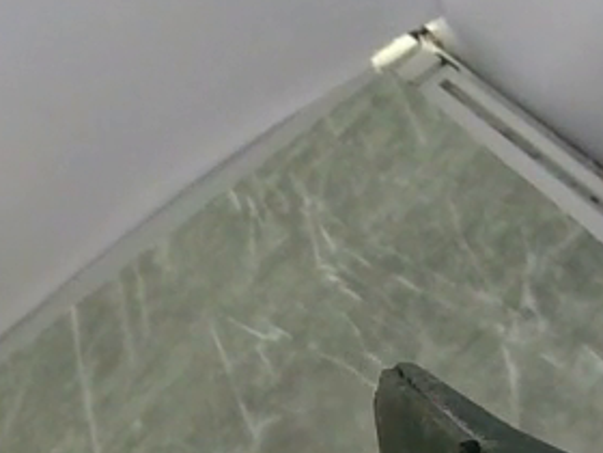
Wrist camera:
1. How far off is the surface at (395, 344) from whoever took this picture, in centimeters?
~57.3 centimeters.
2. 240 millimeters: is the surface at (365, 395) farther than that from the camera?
Yep.
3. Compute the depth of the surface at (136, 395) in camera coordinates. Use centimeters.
~61.5 centimeters.
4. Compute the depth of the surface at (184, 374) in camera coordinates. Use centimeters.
~61.2 centimeters.
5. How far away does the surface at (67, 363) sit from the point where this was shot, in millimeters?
~652 millimeters.
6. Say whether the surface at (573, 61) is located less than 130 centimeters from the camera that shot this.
Yep.
